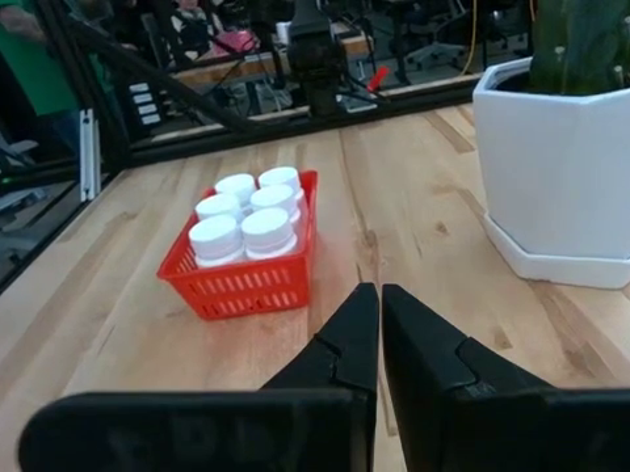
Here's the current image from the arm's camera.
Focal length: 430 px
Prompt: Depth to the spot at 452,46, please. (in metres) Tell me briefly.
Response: In camera coordinates, the spot at 452,46 has a depth of 4.289m.

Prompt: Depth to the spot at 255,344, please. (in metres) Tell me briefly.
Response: In camera coordinates, the spot at 255,344 has a depth of 0.317m.

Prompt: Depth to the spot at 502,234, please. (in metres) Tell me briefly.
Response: In camera coordinates, the spot at 502,234 has a depth of 0.321m.

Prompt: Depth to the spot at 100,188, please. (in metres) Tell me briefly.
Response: In camera coordinates, the spot at 100,188 has a depth of 0.687m.

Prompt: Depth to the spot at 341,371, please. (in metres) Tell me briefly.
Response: In camera coordinates, the spot at 341,371 has a depth of 0.062m.

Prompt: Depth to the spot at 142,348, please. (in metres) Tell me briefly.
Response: In camera coordinates, the spot at 142,348 has a depth of 0.341m.

